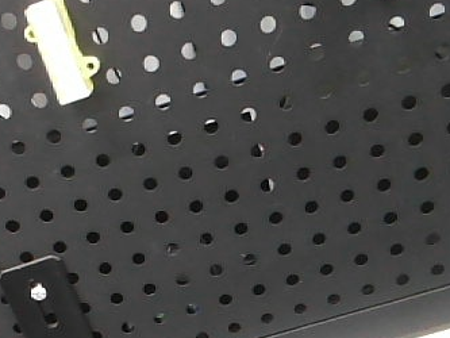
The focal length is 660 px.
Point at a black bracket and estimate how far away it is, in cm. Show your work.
Pixel: (37, 288)
Endpoints: (24, 336), (82, 309)
Span in pixels = √((82 − 24)² + (336 − 309)²) = 64 px
Real span ≈ 3.0 cm
Depth = focal length × real span ÷ span in pixels = 660 × 3.0 ÷ 64 = 30.9 cm
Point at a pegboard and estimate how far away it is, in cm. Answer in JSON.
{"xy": [302, 149], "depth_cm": 27.5}
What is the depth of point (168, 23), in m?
0.256
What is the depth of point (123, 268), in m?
0.295
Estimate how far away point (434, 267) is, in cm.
30.2
